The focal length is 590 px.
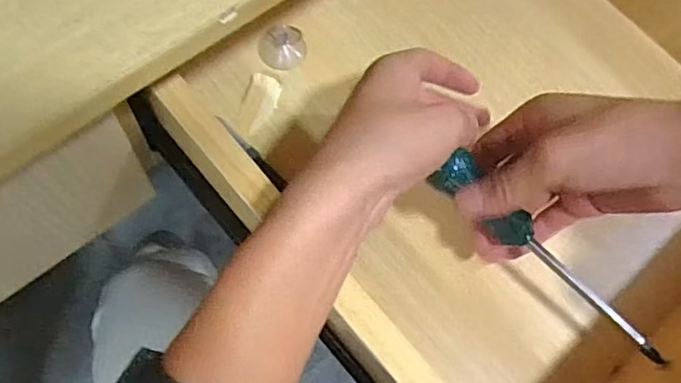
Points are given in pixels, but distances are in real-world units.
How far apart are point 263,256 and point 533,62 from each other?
11.60 inches

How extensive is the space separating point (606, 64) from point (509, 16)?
0.082 metres

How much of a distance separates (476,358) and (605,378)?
8.2 cm

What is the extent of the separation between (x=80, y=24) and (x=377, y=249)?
216mm

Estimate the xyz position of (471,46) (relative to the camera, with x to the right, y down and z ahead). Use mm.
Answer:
(99, -109, 443)

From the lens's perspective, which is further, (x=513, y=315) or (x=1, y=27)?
(x=513, y=315)

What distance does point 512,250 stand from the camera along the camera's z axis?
35.7 cm

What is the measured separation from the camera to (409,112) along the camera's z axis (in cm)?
27.6

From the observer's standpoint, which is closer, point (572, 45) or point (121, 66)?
point (121, 66)

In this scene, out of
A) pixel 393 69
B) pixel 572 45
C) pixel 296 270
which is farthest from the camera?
pixel 572 45

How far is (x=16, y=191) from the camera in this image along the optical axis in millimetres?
291

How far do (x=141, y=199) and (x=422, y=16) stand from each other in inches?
9.74

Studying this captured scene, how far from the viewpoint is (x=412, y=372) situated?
280mm

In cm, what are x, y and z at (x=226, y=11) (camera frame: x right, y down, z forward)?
(-5.2, -8.2, 26.7)

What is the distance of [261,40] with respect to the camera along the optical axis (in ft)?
1.402

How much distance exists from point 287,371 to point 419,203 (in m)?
0.177

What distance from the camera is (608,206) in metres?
0.323

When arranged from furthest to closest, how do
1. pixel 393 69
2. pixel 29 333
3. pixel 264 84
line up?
1. pixel 29 333
2. pixel 264 84
3. pixel 393 69

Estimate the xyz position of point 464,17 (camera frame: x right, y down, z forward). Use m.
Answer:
(0.096, -0.135, 0.453)

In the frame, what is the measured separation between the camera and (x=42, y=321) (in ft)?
3.136

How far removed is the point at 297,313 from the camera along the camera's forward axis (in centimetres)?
24.2

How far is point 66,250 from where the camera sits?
37.4 centimetres

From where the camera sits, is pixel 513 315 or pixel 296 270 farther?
pixel 513 315
